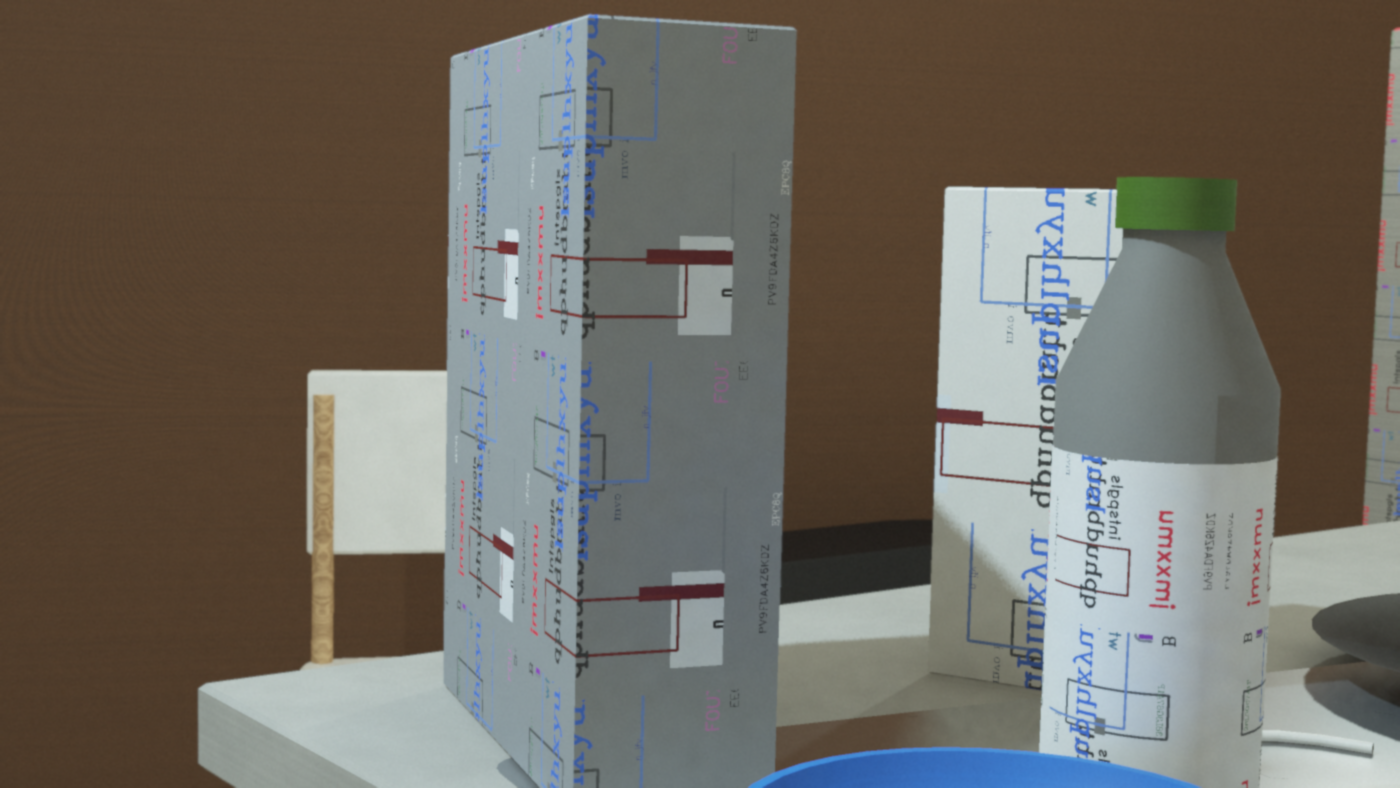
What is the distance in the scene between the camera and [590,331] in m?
0.488

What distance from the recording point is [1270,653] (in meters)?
0.723

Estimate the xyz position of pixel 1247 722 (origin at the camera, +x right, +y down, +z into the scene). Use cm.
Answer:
(13.9, 8.3, 47.8)

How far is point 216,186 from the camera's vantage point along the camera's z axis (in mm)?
3108

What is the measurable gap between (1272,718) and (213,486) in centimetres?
272.1

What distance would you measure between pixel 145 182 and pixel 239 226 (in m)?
0.164

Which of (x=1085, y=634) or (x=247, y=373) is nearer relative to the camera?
(x=1085, y=634)

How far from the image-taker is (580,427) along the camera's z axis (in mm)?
489

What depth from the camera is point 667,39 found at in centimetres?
48.7

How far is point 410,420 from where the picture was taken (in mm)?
2520

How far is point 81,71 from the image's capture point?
304.3 cm

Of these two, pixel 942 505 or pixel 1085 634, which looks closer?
pixel 1085 634

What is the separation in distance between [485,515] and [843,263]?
2.816 meters

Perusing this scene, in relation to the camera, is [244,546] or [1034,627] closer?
[1034,627]

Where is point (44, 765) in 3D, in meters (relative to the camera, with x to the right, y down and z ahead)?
(-1.090, 0.618, 3.137)

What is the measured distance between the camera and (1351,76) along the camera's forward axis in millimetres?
3562

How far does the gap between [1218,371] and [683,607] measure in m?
0.152

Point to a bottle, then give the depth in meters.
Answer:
[1163,504], 0.465 meters
